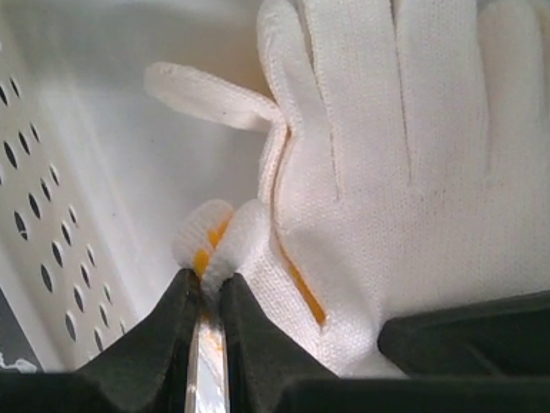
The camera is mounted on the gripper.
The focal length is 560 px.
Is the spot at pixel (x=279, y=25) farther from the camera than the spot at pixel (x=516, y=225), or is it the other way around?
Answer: The spot at pixel (x=516, y=225).
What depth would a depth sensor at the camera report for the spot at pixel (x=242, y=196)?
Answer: 203 millimetres.
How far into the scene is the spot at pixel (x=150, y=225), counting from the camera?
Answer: 204 millimetres.
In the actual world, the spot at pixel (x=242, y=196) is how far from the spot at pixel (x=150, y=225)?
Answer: 35 millimetres.
